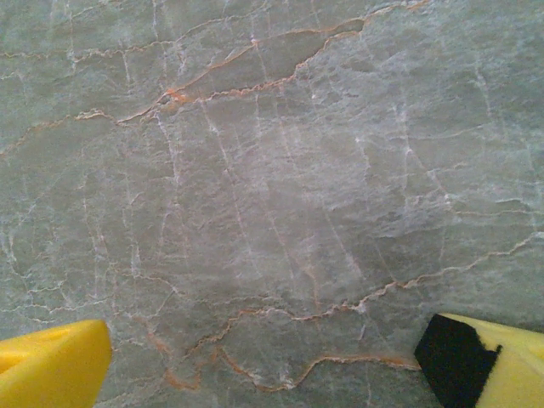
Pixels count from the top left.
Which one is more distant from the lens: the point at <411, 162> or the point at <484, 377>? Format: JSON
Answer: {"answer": "point at <411, 162>"}
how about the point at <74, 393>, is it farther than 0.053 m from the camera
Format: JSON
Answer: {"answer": true}
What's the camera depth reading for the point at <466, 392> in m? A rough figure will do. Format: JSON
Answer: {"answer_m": 0.08}
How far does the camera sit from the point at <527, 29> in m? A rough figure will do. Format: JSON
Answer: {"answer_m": 0.09}
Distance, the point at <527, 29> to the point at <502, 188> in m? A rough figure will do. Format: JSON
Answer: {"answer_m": 0.04}
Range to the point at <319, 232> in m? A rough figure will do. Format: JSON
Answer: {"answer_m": 0.10}
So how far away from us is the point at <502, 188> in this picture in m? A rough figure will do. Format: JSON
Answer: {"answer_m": 0.09}
